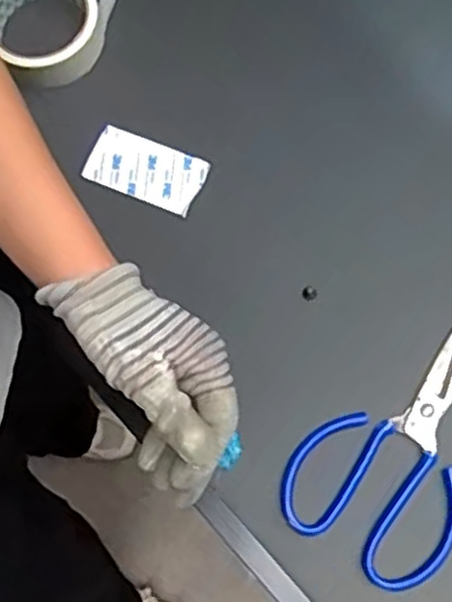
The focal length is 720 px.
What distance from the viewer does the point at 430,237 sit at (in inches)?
26.19

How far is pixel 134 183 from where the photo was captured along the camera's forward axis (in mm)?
557

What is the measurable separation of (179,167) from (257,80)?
0.679 feet

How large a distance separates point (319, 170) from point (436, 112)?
0.391 ft

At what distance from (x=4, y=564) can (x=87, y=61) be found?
49.6 centimetres

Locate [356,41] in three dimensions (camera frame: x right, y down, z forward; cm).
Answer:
(12.1, -23.9, 67.5)

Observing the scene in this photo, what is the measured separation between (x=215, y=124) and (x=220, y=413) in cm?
42.0

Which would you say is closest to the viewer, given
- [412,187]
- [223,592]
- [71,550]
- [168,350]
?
[168,350]

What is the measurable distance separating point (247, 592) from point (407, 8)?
3.348 ft

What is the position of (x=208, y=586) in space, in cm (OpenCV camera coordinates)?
(-3.3, 53.0, 133.0)

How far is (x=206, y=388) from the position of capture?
1.289 feet

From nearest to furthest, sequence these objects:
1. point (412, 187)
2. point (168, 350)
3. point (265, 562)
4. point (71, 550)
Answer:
1. point (168, 350)
2. point (265, 562)
3. point (412, 187)
4. point (71, 550)

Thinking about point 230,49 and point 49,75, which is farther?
point 230,49

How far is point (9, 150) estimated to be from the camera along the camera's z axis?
15.69 inches

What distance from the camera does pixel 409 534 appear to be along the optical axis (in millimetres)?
541

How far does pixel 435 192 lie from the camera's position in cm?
65.5

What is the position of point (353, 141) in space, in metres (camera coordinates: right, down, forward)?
(0.121, -0.151, 0.689)

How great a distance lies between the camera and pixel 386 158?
2.213ft

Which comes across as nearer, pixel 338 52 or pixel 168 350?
pixel 168 350

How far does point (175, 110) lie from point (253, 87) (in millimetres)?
84

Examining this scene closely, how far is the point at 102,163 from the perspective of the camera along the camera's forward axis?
0.563m

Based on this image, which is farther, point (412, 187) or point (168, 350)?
point (412, 187)

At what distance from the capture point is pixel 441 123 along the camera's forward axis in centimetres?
64.2
